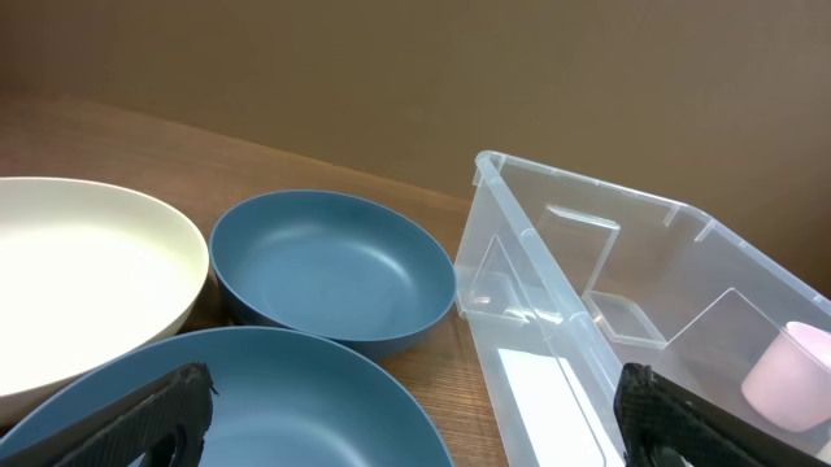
<question>To get the pink cup over to the container at pixel x=610, y=279, would it have to move closer to the camera or farther from the camera?</question>
<answer>farther</answer>
<question>Horizontally, is the white bowl at pixel x=105, y=252 on the left of the gripper? Return a boolean.</question>
<answer>true</answer>
<question>From the camera's view, does the gripper sit left or right of the pink cup?</question>
<answer>left</answer>
